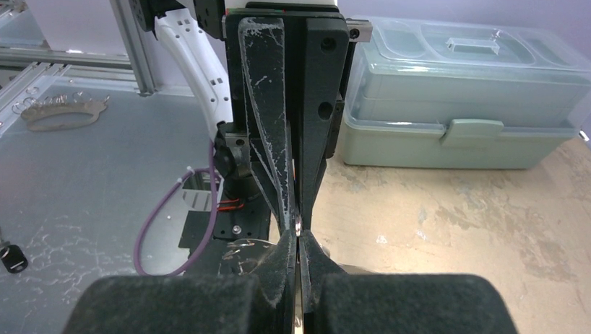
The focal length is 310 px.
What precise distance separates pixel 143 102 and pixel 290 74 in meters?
0.62

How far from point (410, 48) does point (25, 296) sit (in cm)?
64.0

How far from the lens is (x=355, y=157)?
1.894 feet

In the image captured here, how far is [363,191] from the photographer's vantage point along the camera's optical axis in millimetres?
562

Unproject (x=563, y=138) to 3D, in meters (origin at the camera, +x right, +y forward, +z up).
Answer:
(0.481, 0.546, 0.052)

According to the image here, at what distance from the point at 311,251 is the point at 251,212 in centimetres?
40.5

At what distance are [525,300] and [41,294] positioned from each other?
0.67 meters

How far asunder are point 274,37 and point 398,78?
0.37 meters

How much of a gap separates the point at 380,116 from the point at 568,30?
1.519 feet

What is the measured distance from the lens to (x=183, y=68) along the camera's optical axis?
452mm

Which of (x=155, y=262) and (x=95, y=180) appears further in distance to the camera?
(x=95, y=180)

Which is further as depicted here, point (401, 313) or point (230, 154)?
point (230, 154)

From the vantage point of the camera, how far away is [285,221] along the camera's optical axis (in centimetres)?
16.6

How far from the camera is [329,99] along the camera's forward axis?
16.5cm

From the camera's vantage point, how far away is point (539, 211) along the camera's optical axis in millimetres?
557

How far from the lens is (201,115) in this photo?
2.198 feet

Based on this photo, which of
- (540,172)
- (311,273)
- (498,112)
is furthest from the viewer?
(540,172)

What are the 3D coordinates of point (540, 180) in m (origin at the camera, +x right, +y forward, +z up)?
(0.493, 0.612, -0.028)

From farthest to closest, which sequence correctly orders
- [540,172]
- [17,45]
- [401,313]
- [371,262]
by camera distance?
[17,45], [540,172], [371,262], [401,313]

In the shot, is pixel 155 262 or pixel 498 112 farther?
pixel 498 112

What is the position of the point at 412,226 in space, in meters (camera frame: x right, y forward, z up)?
(0.196, 0.519, -0.099)

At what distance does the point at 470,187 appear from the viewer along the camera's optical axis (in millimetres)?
586

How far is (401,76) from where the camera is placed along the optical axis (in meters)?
0.46
